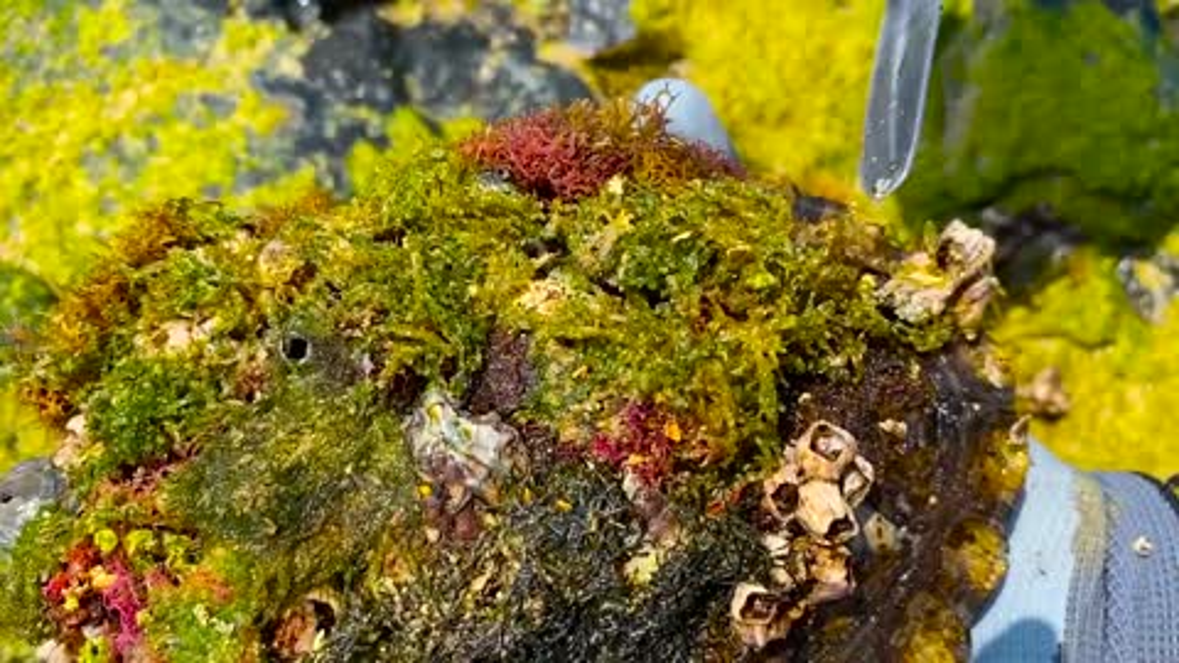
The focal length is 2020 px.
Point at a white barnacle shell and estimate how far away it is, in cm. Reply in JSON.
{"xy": [939, 276], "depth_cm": 39.8}
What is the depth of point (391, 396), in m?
0.356
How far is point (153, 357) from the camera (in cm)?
36.7
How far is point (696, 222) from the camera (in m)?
0.376
